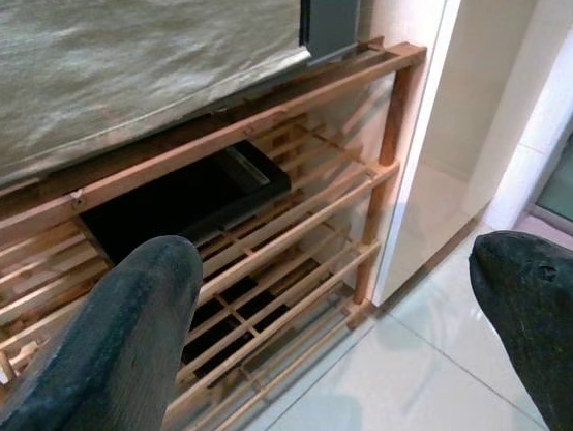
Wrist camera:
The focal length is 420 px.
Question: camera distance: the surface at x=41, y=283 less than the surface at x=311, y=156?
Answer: yes

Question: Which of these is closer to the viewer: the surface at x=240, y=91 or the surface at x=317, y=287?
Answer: the surface at x=240, y=91

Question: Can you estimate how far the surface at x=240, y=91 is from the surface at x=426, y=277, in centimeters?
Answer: 80.8 centimetres

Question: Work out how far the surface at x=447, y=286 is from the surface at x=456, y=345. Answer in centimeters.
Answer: 16.3 centimetres

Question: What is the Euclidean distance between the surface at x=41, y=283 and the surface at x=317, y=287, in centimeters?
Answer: 44.4 centimetres

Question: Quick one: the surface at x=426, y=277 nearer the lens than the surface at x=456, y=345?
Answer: no

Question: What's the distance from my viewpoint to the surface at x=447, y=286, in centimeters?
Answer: 100.6 centimetres

